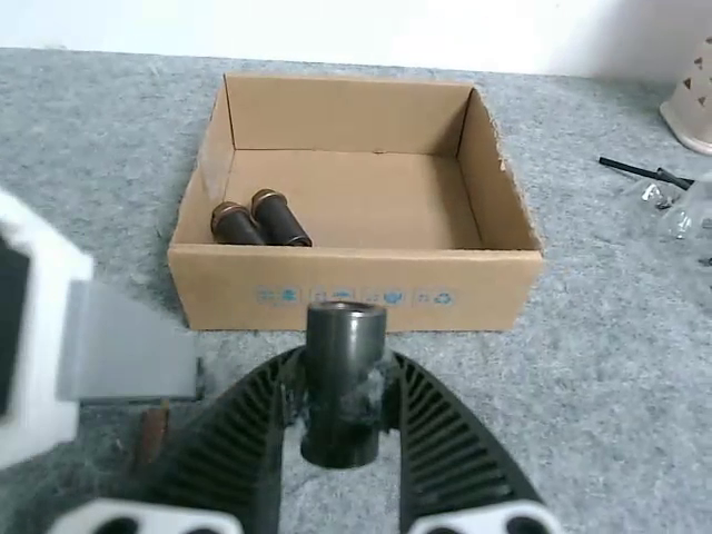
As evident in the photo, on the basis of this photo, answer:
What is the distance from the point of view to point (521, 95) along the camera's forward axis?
0.41 metres

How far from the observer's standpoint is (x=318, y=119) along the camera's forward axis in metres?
0.31

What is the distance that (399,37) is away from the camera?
411mm

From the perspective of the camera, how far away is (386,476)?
0.624 feet

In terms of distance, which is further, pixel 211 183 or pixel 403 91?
pixel 403 91

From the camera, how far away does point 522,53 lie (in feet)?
1.40

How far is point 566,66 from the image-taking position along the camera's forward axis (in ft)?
1.43

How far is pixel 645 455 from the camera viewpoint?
0.20 meters

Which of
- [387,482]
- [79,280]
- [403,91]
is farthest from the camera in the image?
[403,91]

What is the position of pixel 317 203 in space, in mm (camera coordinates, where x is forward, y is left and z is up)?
(295, 31, 38)

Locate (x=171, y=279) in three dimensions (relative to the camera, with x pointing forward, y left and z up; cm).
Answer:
(24.8, 9.7, -0.6)

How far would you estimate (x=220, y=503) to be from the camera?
0.08m

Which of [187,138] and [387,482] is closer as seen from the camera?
[387,482]

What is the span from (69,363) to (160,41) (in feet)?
1.24

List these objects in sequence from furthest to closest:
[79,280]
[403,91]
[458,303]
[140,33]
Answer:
[140,33] > [403,91] > [458,303] > [79,280]

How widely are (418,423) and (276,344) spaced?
138 mm

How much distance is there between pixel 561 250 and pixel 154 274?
21.9 cm

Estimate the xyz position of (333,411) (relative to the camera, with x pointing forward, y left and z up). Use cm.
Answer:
(11.0, 0.8, -3.1)

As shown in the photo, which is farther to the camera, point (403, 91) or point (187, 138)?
point (187, 138)

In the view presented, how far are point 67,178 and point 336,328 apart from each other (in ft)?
0.85

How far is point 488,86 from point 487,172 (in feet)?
0.56

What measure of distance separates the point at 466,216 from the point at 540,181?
0.224 ft

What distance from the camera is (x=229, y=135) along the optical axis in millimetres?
305
